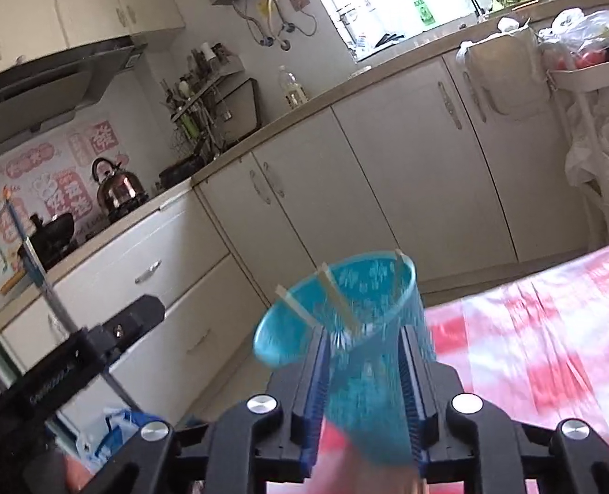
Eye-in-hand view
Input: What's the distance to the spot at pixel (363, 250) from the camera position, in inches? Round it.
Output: 49 in.
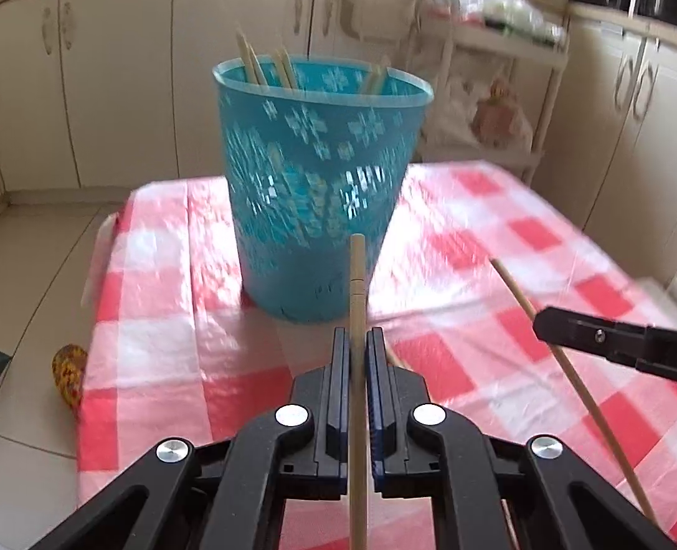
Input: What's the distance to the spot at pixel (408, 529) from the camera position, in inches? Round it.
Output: 6 in.
